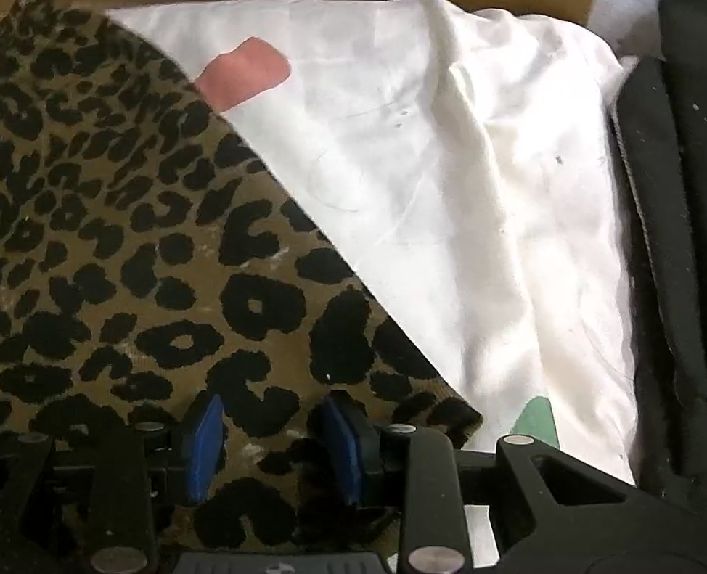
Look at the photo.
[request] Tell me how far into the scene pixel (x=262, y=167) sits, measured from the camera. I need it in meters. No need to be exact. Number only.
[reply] 0.21
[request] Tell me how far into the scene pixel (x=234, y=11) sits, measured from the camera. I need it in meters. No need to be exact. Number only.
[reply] 0.32
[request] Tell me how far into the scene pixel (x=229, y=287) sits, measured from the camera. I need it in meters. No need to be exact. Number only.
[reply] 0.19
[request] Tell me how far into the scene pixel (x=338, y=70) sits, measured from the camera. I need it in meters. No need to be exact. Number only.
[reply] 0.27
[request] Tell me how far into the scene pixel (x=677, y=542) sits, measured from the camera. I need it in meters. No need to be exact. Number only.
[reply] 0.06
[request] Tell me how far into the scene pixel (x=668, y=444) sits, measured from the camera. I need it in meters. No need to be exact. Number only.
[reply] 0.15
